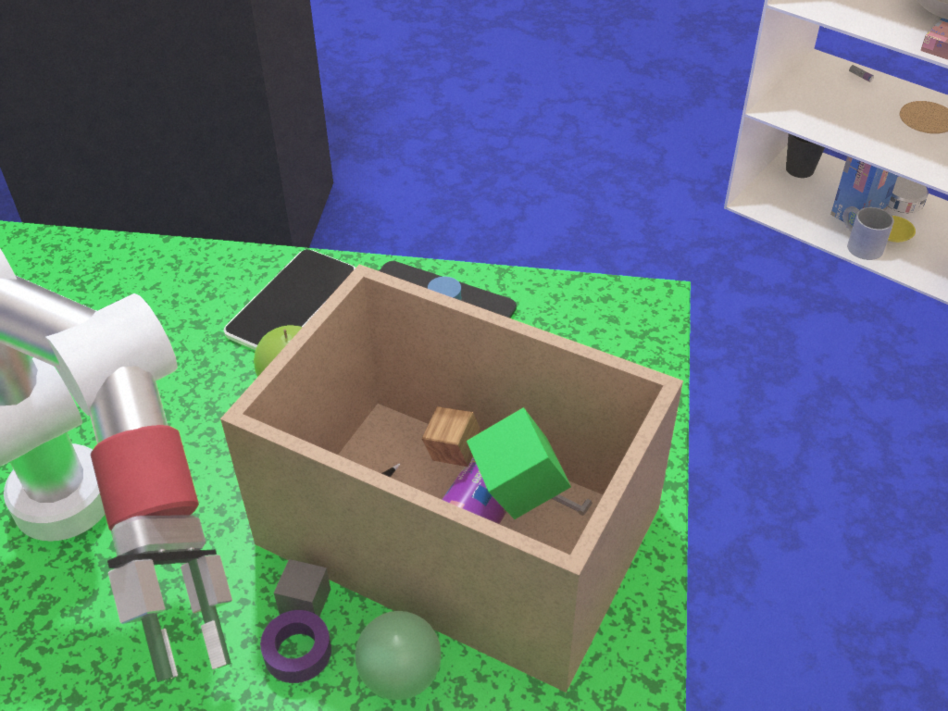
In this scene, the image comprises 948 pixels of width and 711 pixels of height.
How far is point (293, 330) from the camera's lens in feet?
3.447

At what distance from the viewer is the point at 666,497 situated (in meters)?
0.989

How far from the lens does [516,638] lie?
2.756ft

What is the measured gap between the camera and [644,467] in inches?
32.81

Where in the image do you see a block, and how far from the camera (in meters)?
[451, 436], 0.935 meters

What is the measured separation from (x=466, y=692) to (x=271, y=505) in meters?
0.216

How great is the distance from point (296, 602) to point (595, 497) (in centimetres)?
28.2

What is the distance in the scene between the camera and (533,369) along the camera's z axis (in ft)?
3.014

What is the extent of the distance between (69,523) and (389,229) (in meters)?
1.338

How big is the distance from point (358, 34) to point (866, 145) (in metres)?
1.316

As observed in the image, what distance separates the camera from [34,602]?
3.021 feet

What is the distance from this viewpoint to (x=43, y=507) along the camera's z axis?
945mm

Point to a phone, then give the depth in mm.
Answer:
(289,297), 1164 mm

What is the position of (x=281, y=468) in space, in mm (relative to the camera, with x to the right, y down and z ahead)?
(-148, 87, 841)

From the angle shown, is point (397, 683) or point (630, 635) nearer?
point (397, 683)

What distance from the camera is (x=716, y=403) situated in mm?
1881

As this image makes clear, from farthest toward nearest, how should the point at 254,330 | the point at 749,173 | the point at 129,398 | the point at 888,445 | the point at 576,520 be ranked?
the point at 749,173 > the point at 888,445 > the point at 254,330 > the point at 576,520 > the point at 129,398

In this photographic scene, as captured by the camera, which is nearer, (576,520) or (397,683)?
(397,683)

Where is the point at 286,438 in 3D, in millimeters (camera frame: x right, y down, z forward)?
(-141, 62, 822)
